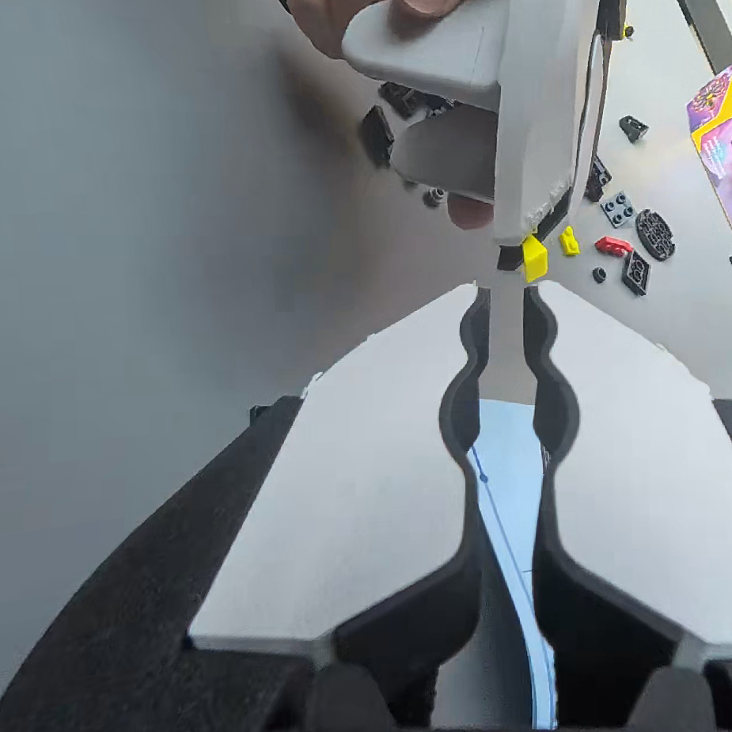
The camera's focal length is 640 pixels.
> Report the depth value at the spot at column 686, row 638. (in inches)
~2.3 inches.
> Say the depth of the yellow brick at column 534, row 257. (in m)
~0.138 metres.
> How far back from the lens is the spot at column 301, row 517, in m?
~0.080 metres.
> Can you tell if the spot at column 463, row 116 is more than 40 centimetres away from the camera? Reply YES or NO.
NO.
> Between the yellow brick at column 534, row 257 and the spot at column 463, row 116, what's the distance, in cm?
~7.1 centimetres.
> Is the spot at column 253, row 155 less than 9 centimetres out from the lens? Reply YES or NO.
NO.
